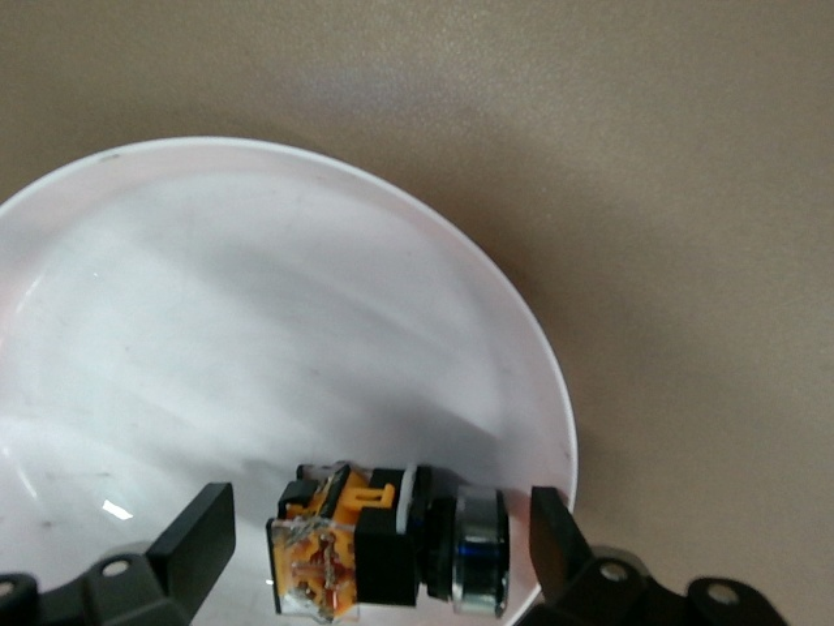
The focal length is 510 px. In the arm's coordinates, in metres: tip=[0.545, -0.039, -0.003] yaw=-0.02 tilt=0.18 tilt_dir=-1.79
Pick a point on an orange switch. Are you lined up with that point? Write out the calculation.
Orange switch: pixel (378, 548)
Where the gripper would land: (387, 498)
Gap right in the picture: about 0.001 m
Gap up in the picture: about 0.010 m (measured parallel to the ground, though from here the point appears below the landing spot)
Picture right, in the arm's axes = (cos(yaw), sin(yaw)) = (cos(-0.02), sin(-0.02)) = (1.000, -0.020)
Picture up, in the arm's axes = (-sin(yaw), cos(yaw)) = (0.020, 1.000)
Move = gap right * picture right + gap up * picture up = 0.001 * (1.000, -0.020) + 0.010 * (0.020, 1.000) = (0.001, 0.010) m
New position = tip + move = (0.545, -0.039) + (0.001, 0.010) = (0.546, -0.029) m
Length of the move = sqrt(0.001^2 + 0.010^2) = 0.010 m
Lined up (within 0.02 m)? 0.010 < 0.02, so yes
